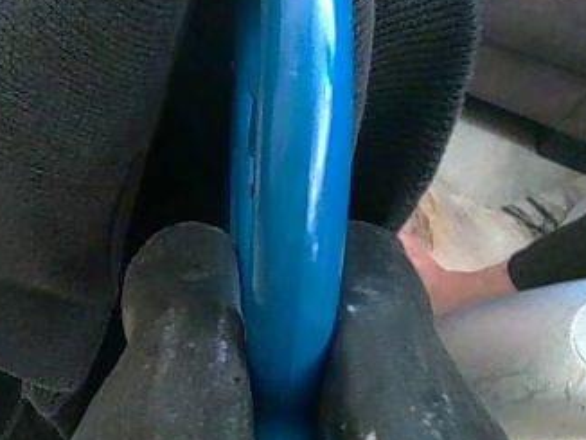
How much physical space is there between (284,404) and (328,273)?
14 millimetres

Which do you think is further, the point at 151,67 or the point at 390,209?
the point at 390,209

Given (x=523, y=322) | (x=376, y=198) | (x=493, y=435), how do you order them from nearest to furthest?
1. (x=493, y=435)
2. (x=376, y=198)
3. (x=523, y=322)

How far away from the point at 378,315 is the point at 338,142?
18 mm

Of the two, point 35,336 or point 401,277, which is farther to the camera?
point 35,336

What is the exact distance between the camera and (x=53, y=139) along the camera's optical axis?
11.4 centimetres

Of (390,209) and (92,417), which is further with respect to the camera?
(390,209)

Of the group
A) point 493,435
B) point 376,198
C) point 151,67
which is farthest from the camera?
point 376,198

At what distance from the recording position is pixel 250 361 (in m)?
0.073

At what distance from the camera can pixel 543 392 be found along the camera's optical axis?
31.8 cm

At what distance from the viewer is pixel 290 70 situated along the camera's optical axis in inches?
2.75

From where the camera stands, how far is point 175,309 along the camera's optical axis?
73 mm

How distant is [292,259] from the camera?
70mm

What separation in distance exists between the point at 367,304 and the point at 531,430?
10.94 inches

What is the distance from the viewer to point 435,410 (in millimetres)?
62

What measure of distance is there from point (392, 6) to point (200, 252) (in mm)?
54

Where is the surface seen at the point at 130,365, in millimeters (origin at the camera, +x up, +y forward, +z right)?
(-14, 67, -15)

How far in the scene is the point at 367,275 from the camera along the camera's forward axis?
8.0 centimetres

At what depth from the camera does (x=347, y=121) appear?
0.237ft

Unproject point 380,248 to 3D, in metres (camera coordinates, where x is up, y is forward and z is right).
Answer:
(-0.004, 0.086, 0.010)

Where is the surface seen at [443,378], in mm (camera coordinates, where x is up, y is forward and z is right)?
(-14, 67, 13)

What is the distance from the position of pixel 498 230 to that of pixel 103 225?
53.30 inches
